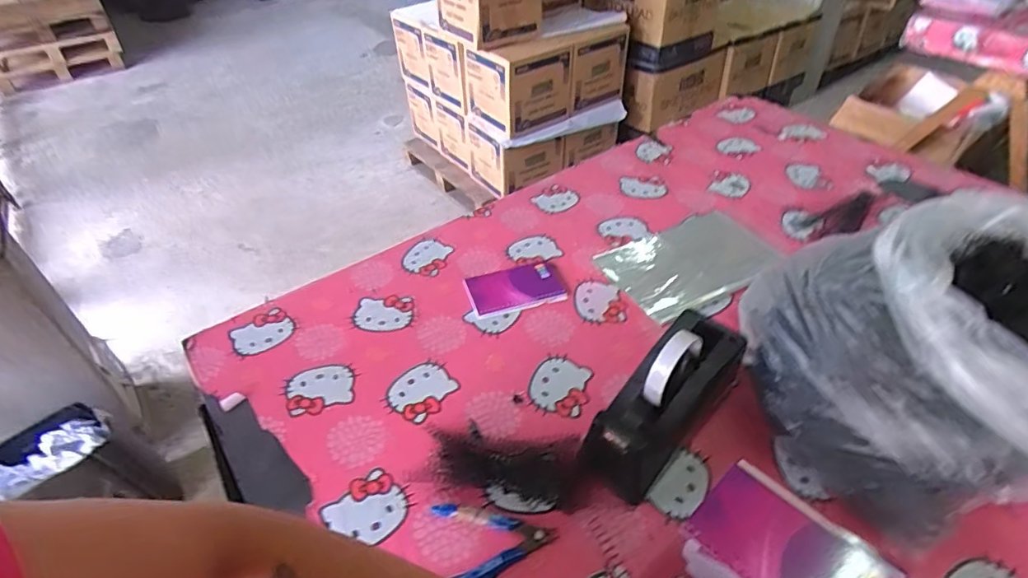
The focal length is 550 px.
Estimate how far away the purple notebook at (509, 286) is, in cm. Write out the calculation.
Opposite edges: (469, 301), (562, 278)
Physical size ≈ 13.6 cm
Size in pixels = sqrt((562 - 469)^2 + (301 - 278)^2) = 96 px
Distance = focal length * physical size / size in pixels = 550 * 13.6 / 96 = 77.9 cm
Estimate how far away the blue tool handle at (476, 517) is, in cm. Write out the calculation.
Opposite edges: (431, 506), (520, 526)
Physical size ≈ 8.9 cm
Size in pixels = sqrt((520 - 431)^2 + (526 - 506)^2) = 91 px
Distance = focal length * physical size / size in pixels = 550 * 8.9 / 91 = 53.8 cm
